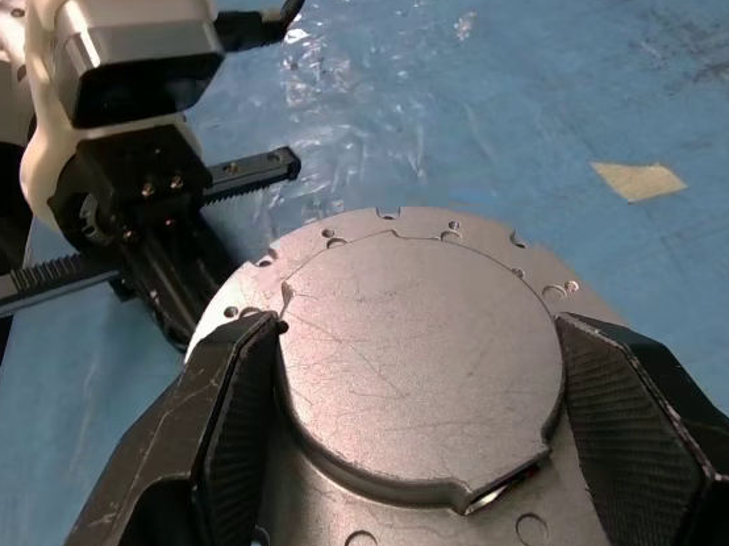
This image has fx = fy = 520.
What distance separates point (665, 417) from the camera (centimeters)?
Looks like 6.8 centimeters.
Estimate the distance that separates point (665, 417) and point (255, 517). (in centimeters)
Roughly 6.2 centimeters.
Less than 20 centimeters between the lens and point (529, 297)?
yes
